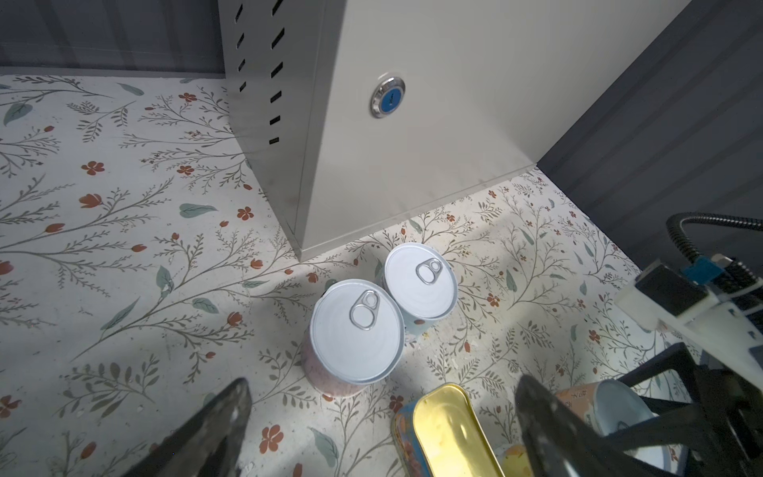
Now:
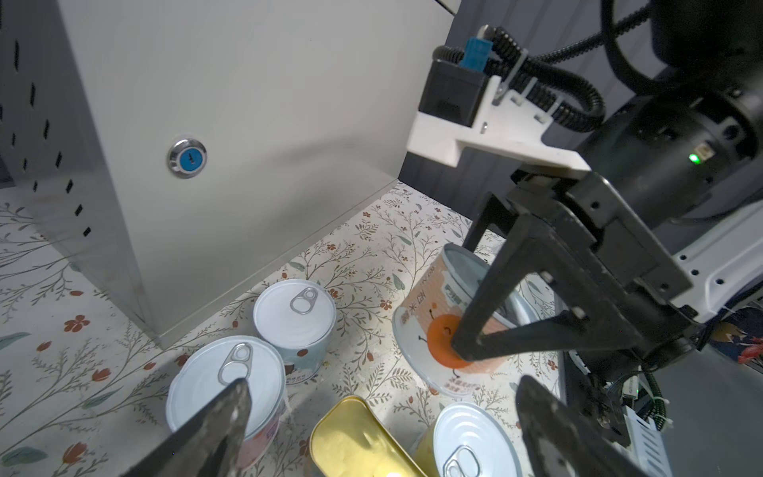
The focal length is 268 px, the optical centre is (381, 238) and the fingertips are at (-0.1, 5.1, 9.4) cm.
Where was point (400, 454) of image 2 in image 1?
[492, 462]
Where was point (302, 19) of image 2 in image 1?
out of view
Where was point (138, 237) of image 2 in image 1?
[324, 162]
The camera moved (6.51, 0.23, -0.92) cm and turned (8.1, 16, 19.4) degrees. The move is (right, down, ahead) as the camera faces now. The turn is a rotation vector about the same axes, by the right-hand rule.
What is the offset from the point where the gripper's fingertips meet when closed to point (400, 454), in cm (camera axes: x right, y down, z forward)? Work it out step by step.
Same point in image 1: (492, 462)
Lens distortion: small
Corrected for the turn = (492, 462) rotated by (-8.1, -16, -19.4) degrees = (493, 463)
Disparity in x = 493 - 400 = 93 px
Pixels from centre = 493 - 381 = 112 px
Depth = (focal length × move right - pixels from centre × move ahead) / disparity = (268 × 6.51 - 112 × (-0.92)) / 93 = (1744.68 - (-103.04)) / 93 = 1847.72 / 93 = 19.9 cm
Right of the camera ≈ 1.4 cm
Down from the camera ≈ 15.1 cm
Offset = (right, down, depth) - fingertips = (1.4, 15.1, 19.9) - (-0.1, 5.1, 9.4) = (1.5, 10.0, 10.5) cm
Between the fingers? no
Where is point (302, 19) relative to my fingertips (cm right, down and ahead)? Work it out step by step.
Same point in image 1: out of view, so can't triangulate
Estimated depth ≈ 22.2 cm
Right of the camera ≈ -6.6 cm
Down from the camera ≈ -17.0 cm
Offset = (right, down, depth) - fingertips = (-6.6, -17.0, 22.2) - (-0.1, 5.1, 9.4) = (-6.5, -22.1, 12.8) cm
Between the fingers? no
